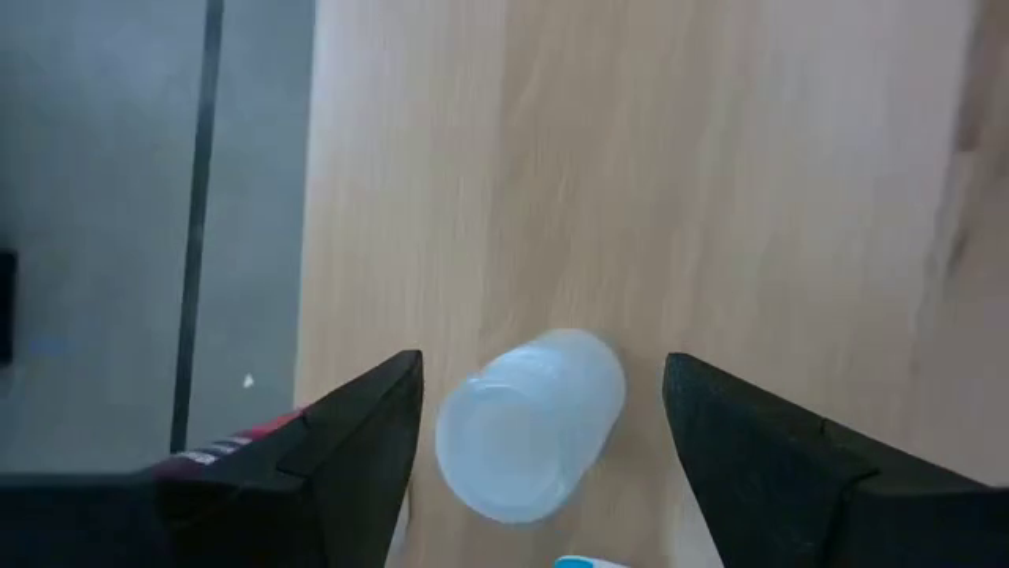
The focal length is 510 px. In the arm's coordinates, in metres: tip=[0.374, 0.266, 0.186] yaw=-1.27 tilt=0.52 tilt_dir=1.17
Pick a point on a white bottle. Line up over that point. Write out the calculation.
White bottle: pixel (527, 418)
Going straight down, the gripper lands at: (554, 376)
Offset right in the image ≈ -0.002 m
Offset up in the image ≈ -0.007 m
Image right, in the arm's axes = (cos(yaw), sin(yaw)) = (cos(-1.27), sin(-1.27)) = (0.296, -0.955)
Image up, in the arm's axes = (-sin(yaw), cos(yaw)) = (0.955, 0.296)
Move = offset right * image right + offset up * image up = -0.002 * (0.296, -0.955) + (-0.007) * (0.955, 0.296) = (-0.007, 0.000) m
Target = tip + move = (0.374, 0.266) + (-0.007, 0.000) = (0.367, 0.266) m
Length of the move = sqrt((-0.007)^2 + 0.000^2) = 0.007 m
Lined up before moving (within 0.02 m)? 0.007 < 0.02, so yes
